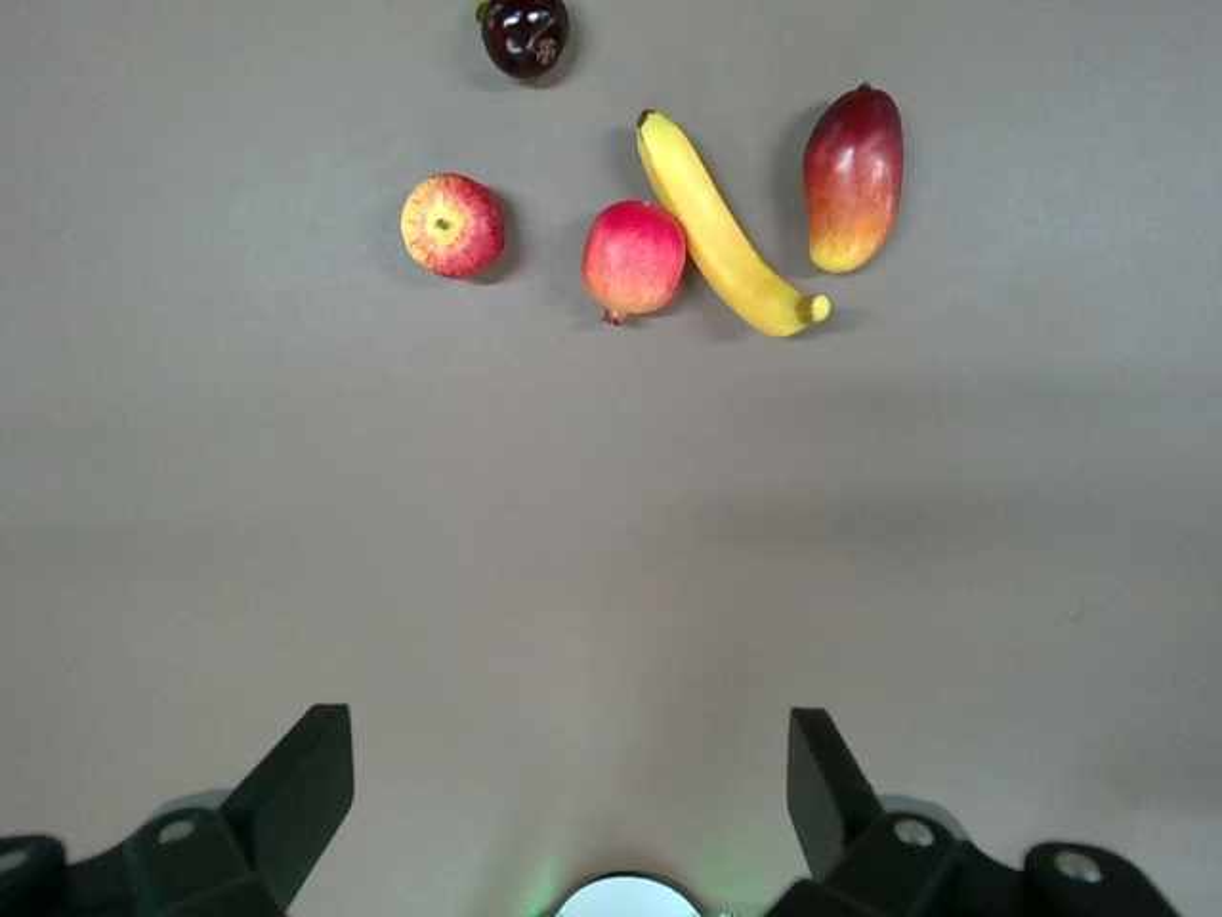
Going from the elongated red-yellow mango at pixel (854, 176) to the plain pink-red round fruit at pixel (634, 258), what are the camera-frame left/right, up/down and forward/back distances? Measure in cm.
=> 14.8 left, 5.5 down, 0.6 forward
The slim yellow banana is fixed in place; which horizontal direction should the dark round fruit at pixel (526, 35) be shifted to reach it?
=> right
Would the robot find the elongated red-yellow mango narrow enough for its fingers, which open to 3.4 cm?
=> no
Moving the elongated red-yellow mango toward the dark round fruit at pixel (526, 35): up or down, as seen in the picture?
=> up
